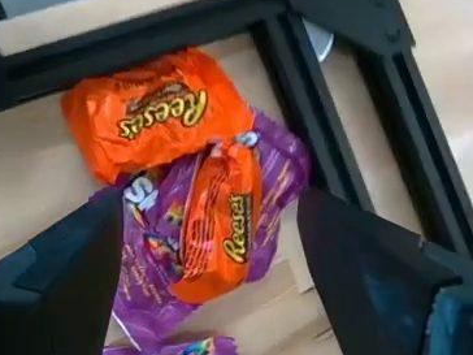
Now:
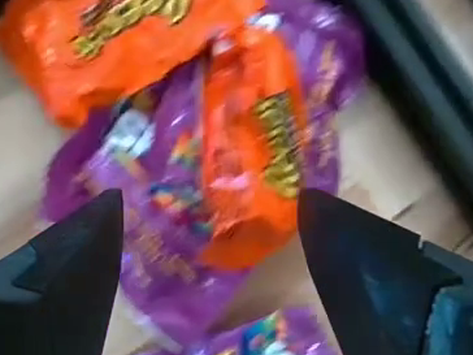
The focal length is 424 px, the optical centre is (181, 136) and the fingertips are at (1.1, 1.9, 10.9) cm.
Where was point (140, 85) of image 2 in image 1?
[156, 162]
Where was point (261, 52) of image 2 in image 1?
[241, 162]
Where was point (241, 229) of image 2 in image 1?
[200, 277]
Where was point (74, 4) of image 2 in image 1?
[123, 96]
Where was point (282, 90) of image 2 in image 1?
[248, 191]
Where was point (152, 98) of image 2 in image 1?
[159, 171]
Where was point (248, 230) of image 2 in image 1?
[205, 279]
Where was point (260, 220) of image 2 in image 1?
[215, 274]
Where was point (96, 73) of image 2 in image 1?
[131, 149]
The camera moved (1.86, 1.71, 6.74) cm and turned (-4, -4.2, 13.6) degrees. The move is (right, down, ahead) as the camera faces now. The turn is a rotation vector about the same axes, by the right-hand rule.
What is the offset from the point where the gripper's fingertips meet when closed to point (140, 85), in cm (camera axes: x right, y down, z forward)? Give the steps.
Match in image 1: (156, 162)
Lens distortion: small
Corrected for the turn = (156, 162) rotated by (4, 4.2, -13.6) degrees = (190, 134)
Disparity in x = 190 - 140 = 50 px
Pixels from centre = 190 - 181 = 9 px
Depth = (focal length × move right - pixels from centre × move ahead) / disparity = (424 × 1.86 - 9 × 6.74) / 50 = (788.64 - 60.66) / 50 = 727.98 / 50 = 14.6 cm
Right of the camera = (x - centre x) × depth / focal length = (140 - 181) × 14.6 / 424 = -1.4 cm
Down from the camera = (y - centre y) × depth / focal length = (85 - 136) × 14.6 / 424 = -1.8 cm
Offset = (right, down, depth) - fingertips = (-1.4, -1.8, 14.6) - (1.1, 1.9, 10.9) = (-2.5, -3.7, 3.7) cm
Is that point where the fingertips would close? no
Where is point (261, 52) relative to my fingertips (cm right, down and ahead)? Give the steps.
Match in image 1: (241, 162)
Lens distortion: small
Corrected for the turn = (241, 162) rotated by (4, 4.2, -13.6) degrees = (274, 114)
Disparity in y = 114 - 52 = 62 px
Pixels from centre = 114 - 136 = -22 px
Depth = (focal length × move down - pixels from centre × move ahead) / disparity = (424 × 1.71 - (-22) × 6.74) / 62 = (725.04 - (-148.28)) / 62 = 873.32 / 62 = 14.1 cm
Right of the camera = (x - centre x) × depth / focal length = (261 - 181) × 14.1 / 424 = 2.7 cm
Down from the camera = (y - centre y) × depth / focal length = (52 - 136) × 14.1 / 424 = -2.8 cm
Offset = (right, down, depth) - fingertips = (2.7, -2.8, 14.1) - (1.1, 1.9, 10.9) = (1.6, -4.7, 3.2) cm
Is that point where the fingertips would close? no
